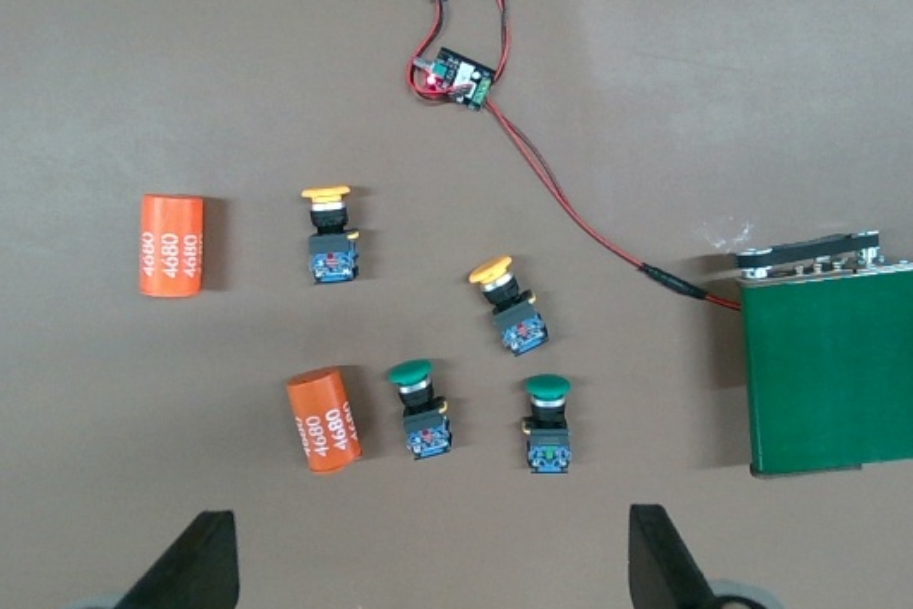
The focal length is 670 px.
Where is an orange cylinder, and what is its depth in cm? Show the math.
Location: (320, 400)
Edge pixels: (310, 373), (339, 468)
Apparent size = √((339 − 310)² + (468 − 373)²) = 99 px
Real size ≈ 8.3 cm
Distance = focal length × real size / apparent size = 670 × 8.3 / 99 = 56.2 cm
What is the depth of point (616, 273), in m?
0.565
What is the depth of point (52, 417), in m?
0.593
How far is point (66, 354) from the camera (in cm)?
58.5
